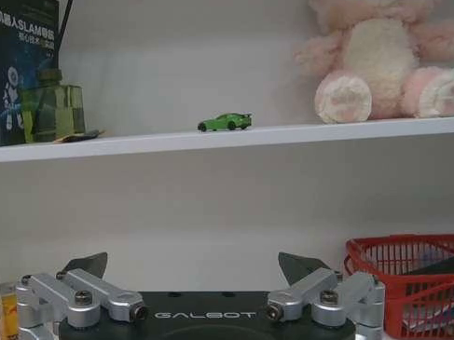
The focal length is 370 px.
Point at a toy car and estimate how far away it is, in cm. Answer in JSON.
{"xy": [225, 123], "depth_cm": 52.5}
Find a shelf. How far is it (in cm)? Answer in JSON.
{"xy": [156, 144], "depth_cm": 47.4}
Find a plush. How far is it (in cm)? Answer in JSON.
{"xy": [378, 45], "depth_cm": 53.8}
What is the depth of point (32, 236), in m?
0.765
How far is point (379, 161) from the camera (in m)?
0.688
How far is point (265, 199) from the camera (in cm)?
71.6
